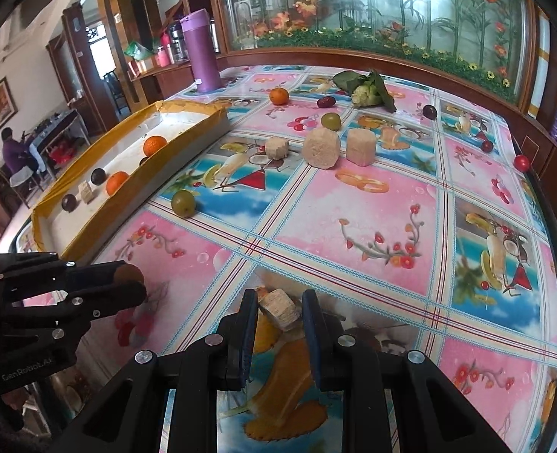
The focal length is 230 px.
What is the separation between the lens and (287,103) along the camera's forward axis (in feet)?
1.164

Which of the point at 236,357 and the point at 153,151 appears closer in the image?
the point at 236,357

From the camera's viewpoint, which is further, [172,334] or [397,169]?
[397,169]

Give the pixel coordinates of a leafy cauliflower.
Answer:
(368,90)

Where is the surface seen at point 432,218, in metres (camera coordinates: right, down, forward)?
(0.137, -0.009, 0.174)

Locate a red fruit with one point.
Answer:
[521, 162]

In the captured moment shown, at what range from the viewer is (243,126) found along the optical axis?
0.306m

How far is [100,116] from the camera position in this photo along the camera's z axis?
8.332 ft

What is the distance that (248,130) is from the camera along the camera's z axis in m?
0.295

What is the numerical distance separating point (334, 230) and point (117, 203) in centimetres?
20.5

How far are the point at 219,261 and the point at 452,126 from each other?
419mm

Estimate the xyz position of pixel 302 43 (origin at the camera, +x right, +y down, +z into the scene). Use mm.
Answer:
(132, -1022, 988)

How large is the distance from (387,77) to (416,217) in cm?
39.6

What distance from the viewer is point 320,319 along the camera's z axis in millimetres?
90

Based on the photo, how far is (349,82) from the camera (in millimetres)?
351

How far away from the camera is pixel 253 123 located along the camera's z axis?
310 mm

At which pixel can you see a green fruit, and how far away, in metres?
[331, 121], 0.265 metres

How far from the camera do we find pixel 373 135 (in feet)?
0.679

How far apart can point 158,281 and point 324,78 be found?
484mm

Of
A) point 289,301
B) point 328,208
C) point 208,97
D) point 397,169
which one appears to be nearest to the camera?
point 289,301

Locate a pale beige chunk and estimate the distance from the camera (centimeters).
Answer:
(280, 310), 11.2 centimeters
